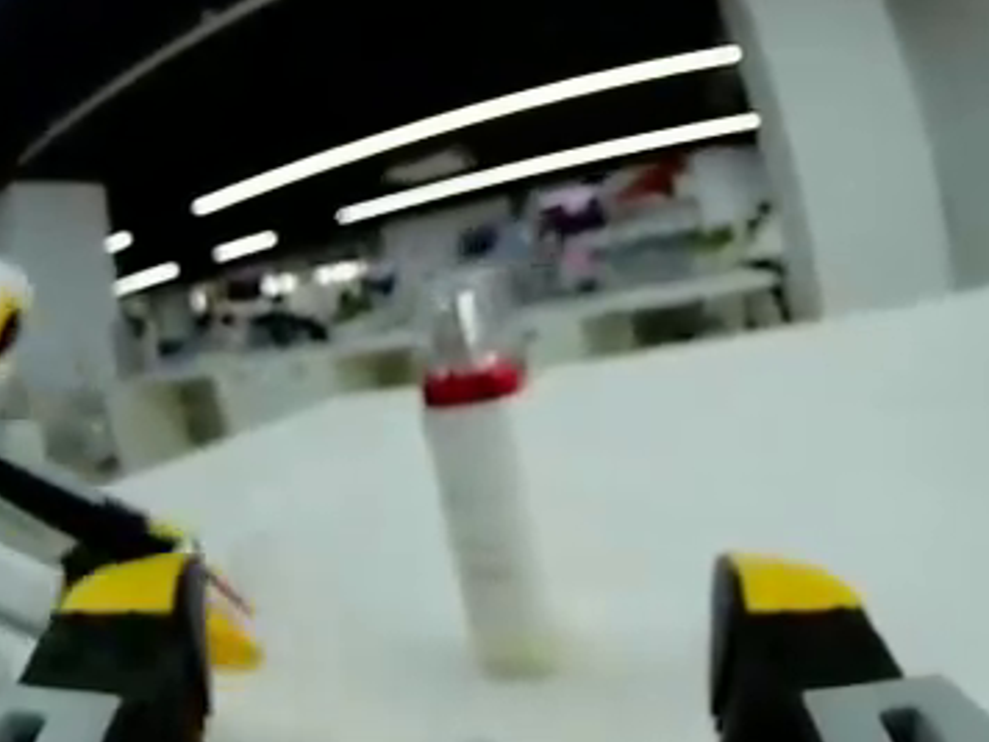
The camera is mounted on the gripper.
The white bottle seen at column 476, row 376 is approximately 0.031m in width.
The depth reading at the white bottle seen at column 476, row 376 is 0.207m.
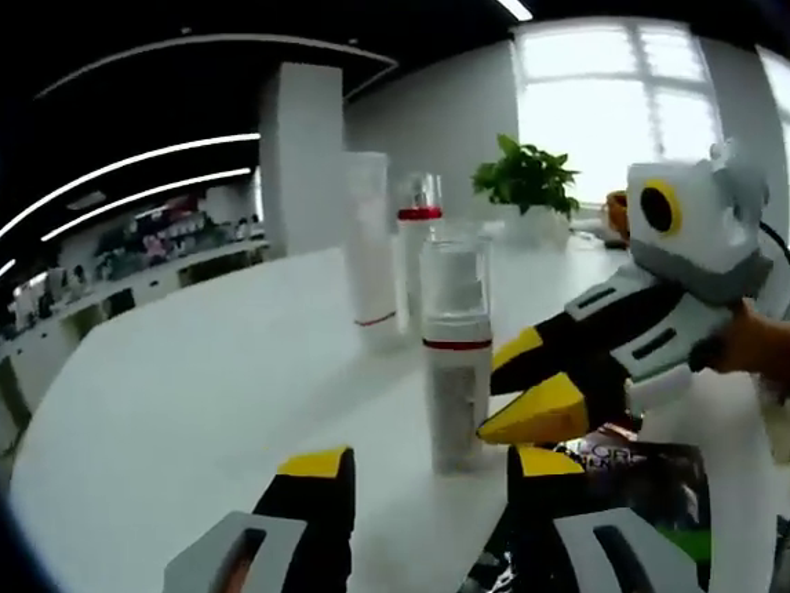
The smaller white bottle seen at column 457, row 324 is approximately 0.028m in width.
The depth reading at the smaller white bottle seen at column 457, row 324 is 0.114m.
